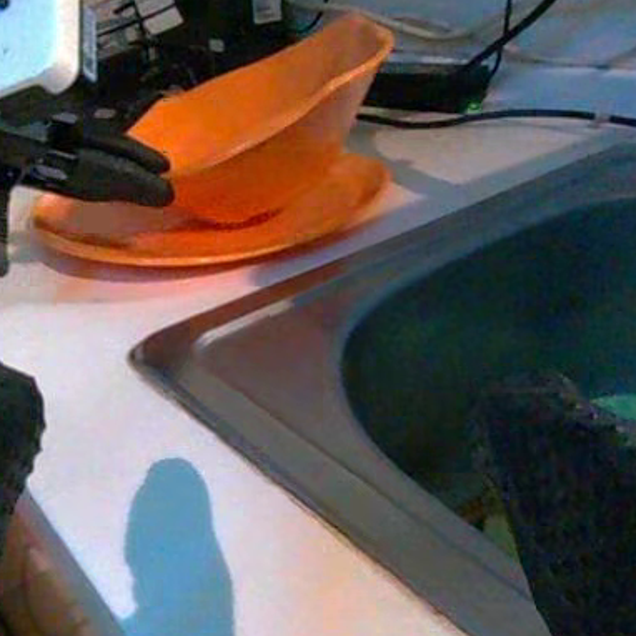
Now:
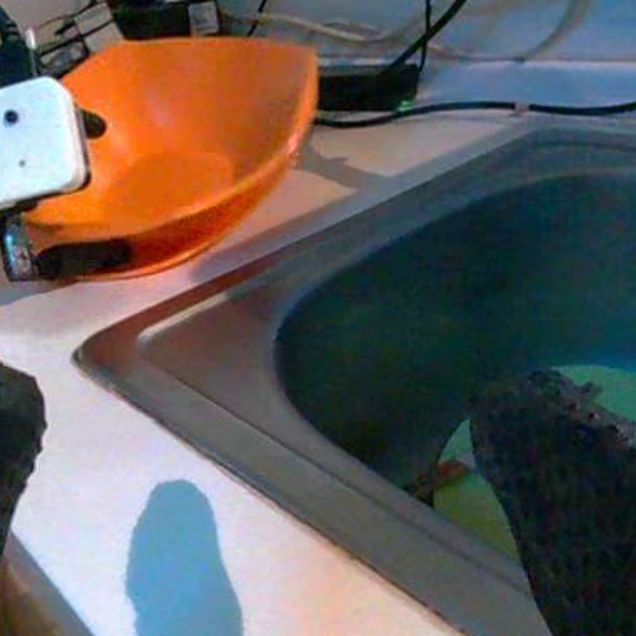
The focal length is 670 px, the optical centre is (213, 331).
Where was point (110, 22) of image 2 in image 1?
[172, 6]
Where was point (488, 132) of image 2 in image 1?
[564, 143]
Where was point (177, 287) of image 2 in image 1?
[239, 290]
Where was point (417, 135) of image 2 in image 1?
[487, 141]
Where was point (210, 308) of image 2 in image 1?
[274, 315]
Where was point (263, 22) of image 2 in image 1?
[328, 13]
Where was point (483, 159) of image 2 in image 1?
[561, 171]
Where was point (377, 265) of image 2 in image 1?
[446, 279]
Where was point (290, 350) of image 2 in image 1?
[355, 365]
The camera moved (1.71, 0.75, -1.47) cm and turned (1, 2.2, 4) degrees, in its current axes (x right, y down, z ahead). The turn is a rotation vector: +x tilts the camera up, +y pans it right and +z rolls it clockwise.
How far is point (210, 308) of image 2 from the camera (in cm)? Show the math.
Match in image 1: (274, 315)
Lens distortion: small
With the camera's turn undone = (274, 315) rotated by (-1, -2.2, -4) degrees = (247, 323)
Disparity in x = 247 - 210 = 37 px
Pixels from centre = 247 - 213 = 34 px
Depth = (focal length * move right - pixels from centre * move ahead) / disparity = (670 * 1.71 - 34 * (-1.47)) / 37 = (1145.7 - (-49.98)) / 37 = 1195.68 / 37 = 32.3 cm
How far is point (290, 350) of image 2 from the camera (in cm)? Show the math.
Match in image 1: (355, 365)
Lens distortion: small
With the camera's turn undone = (355, 365) rotated by (-1, -2.2, -4) degrees = (331, 367)
Disparity in x = 331 - 290 = 41 px
Pixels from centre = 331 - 213 = 118 px
Depth = (focal length * move right - pixels from centre * move ahead) / disparity = (670 * 1.71 - 118 * (-1.47)) / 41 = (1145.7 - (-173.46)) / 41 = 1319.16 / 41 = 32.2 cm
